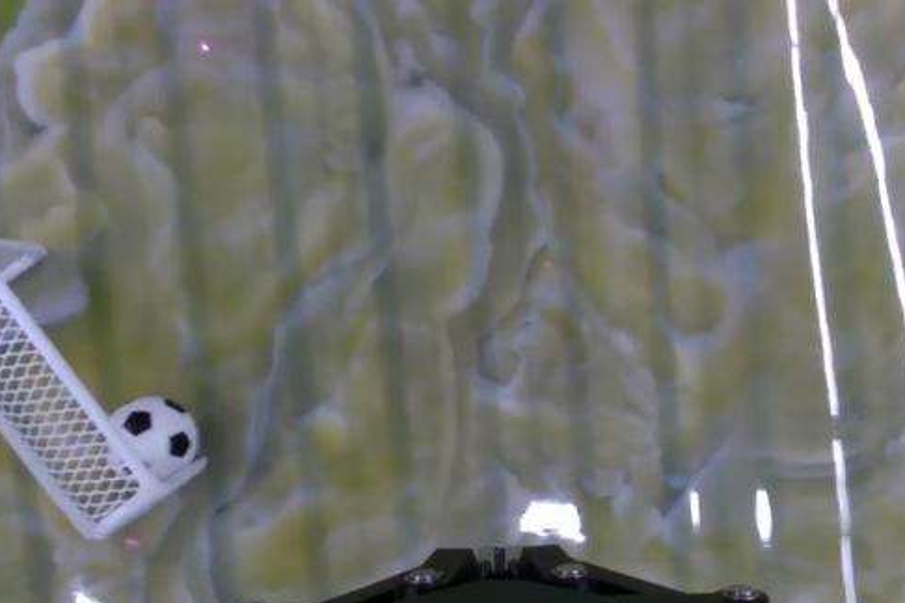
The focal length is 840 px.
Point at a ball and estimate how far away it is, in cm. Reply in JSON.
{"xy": [157, 427], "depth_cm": 33.1}
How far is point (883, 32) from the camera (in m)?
0.360
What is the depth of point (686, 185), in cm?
36.0
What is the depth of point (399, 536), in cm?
36.8
